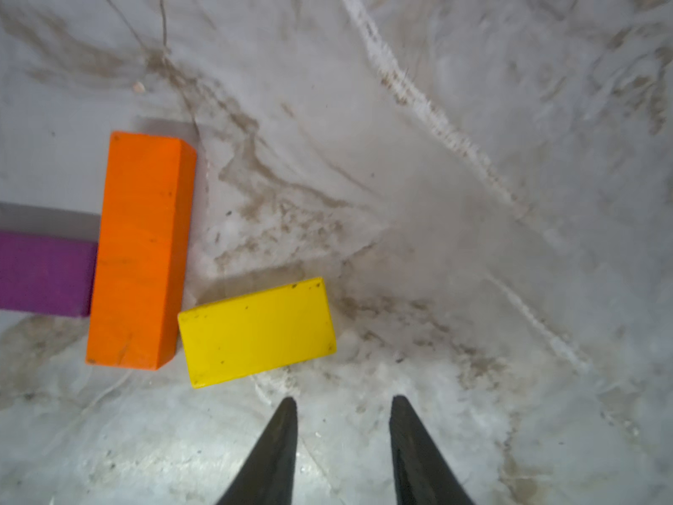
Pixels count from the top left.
forward reach from the jaw tips to the yellow block at <257, 331>:
3 cm
EE-frame delta to the purple block at <17, 271>:
13 cm left / 3 cm up / 3 cm forward
vertical error from the tool axis to the upright orange block at <139, 249>, wrist view:
4 cm up
fingertip approach offset of the upright orange block at <139, 249>:
4 cm
TCP centering move for the yellow block at <257, 331>:
4 cm left / 1 cm up
